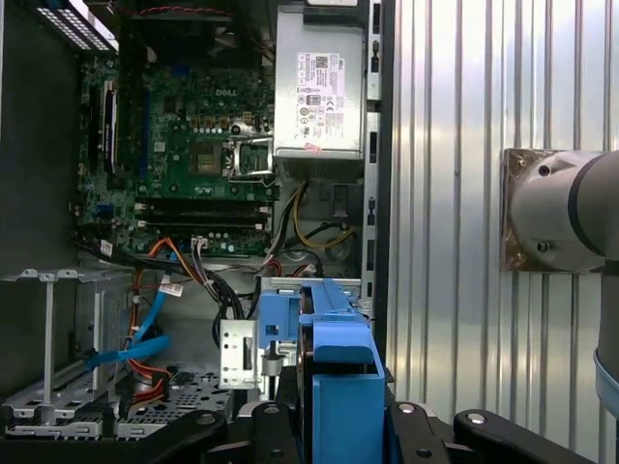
which farther the surface at (x=50, y=420) vs the carrier at (x=339, y=387) = the surface at (x=50, y=420)
which farther the surface at (x=595, y=145) vs the surface at (x=45, y=164) = the surface at (x=595, y=145)
which farther the surface at (x=272, y=373) vs the surface at (x=206, y=255) = the surface at (x=206, y=255)
the surface at (x=446, y=389) camera depth = 501 mm
